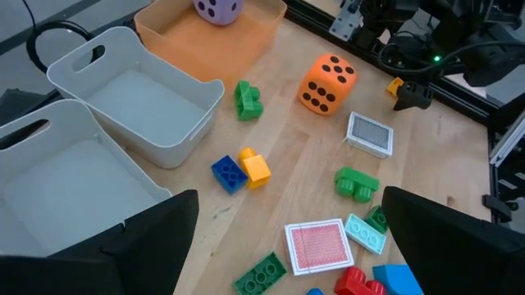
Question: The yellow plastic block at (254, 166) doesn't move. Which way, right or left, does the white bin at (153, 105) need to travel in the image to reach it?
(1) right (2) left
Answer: (1) right

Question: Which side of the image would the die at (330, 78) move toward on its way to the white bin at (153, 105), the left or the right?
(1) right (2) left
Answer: (2) left

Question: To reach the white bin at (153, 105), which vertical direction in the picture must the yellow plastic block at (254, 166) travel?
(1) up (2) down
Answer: (1) up

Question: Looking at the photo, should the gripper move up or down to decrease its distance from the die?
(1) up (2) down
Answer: (1) up

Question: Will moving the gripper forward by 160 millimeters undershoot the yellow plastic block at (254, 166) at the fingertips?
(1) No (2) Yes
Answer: (2) Yes

